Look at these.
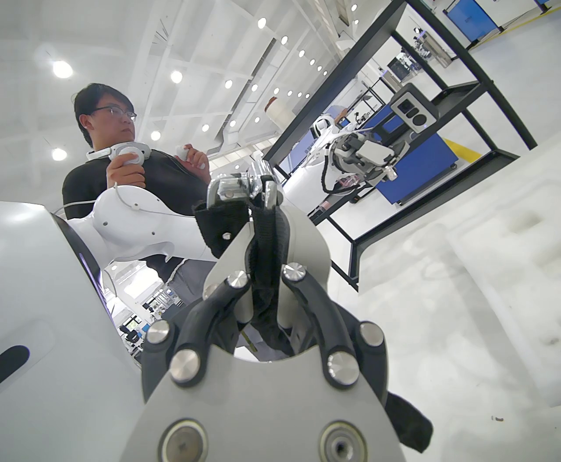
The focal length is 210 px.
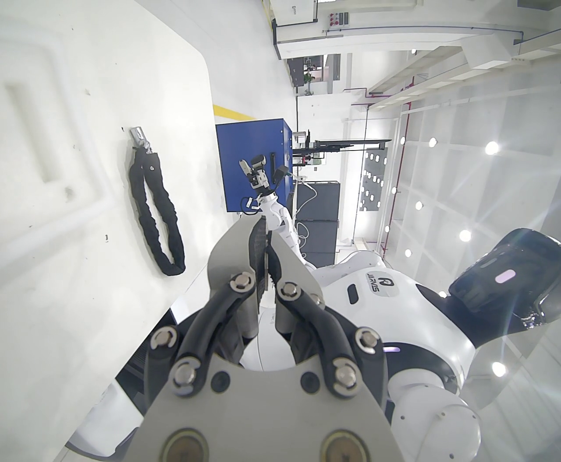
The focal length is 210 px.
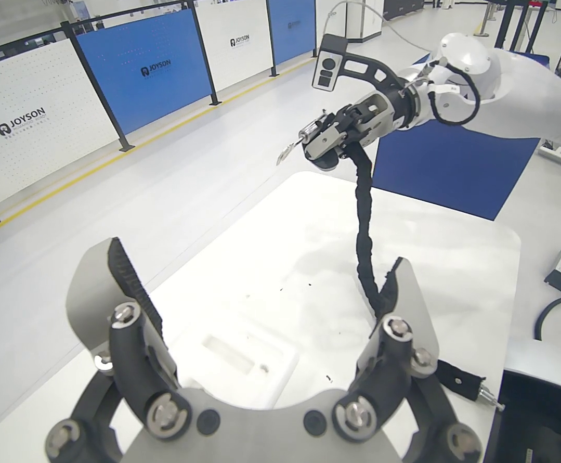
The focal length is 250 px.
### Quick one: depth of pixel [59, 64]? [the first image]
Approximately 8.1 feet.

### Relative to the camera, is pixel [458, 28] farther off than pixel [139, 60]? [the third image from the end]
No

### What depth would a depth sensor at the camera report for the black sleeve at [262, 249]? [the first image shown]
0.4 feet from the camera.

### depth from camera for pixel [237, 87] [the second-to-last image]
The depth is 8.6 feet.

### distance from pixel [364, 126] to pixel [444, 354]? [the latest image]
The distance is about 1.2 feet.

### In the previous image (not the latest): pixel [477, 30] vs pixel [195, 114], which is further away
Farther: pixel [477, 30]

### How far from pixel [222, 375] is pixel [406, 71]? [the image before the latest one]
Close to 25.2 feet.

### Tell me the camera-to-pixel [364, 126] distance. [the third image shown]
I'd estimate 1.1 feet.

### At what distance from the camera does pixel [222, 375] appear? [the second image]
About 0.2 feet from the camera.

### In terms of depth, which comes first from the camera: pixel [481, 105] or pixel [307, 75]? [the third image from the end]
Closer: pixel [481, 105]

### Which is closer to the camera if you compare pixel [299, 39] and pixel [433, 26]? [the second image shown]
Pixel [433, 26] is in front.

